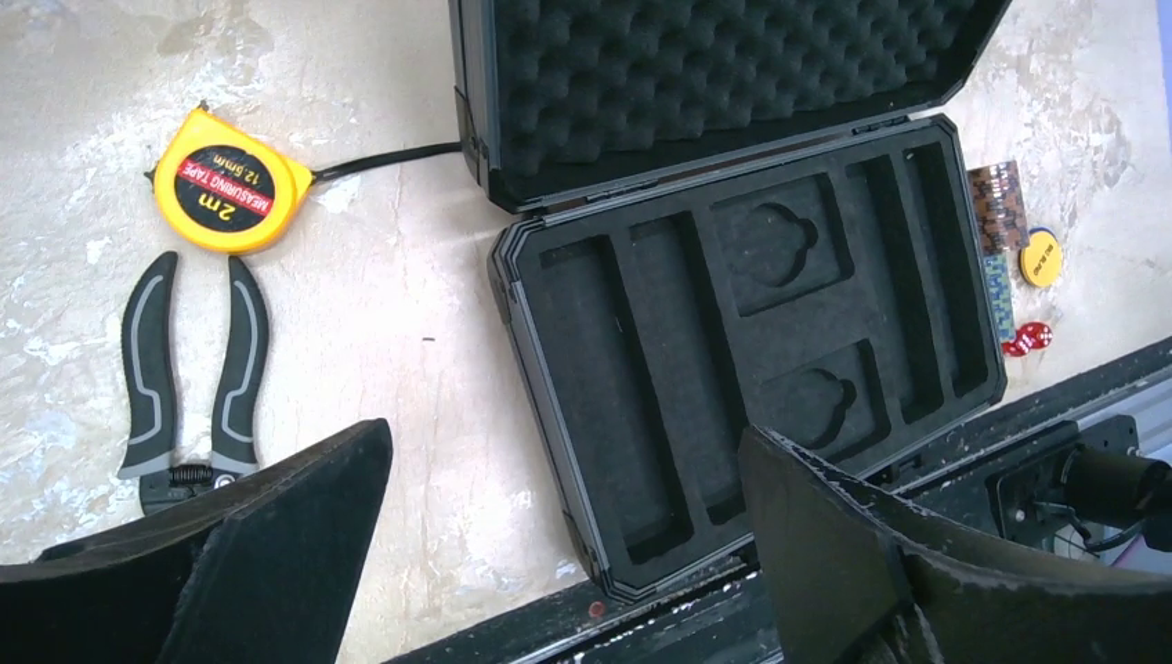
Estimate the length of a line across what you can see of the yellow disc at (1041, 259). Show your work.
Actual size ≈ 5.1 cm
Edge pixels: (1041, 228), (1041, 287)
Size in pixels = 287 - 228 = 59 px
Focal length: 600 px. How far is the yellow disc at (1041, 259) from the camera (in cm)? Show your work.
Distance = focal length × actual size / size in pixels = 600 × 5.1 / 59 = 51.9 cm
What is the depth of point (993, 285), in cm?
46.4
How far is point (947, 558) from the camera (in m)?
0.068
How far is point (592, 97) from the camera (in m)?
0.292
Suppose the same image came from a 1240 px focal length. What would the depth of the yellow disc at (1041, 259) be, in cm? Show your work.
Distance = focal length × actual size / size in pixels = 1240 × 5.1 / 59 = 107.2 cm
